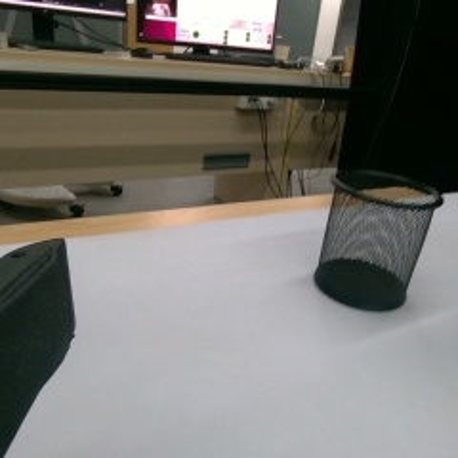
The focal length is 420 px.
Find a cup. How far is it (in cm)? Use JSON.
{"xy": [386, 205], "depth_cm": 30.8}
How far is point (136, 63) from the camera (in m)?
1.36
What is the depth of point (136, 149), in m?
1.51
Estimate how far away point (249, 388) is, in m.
0.26
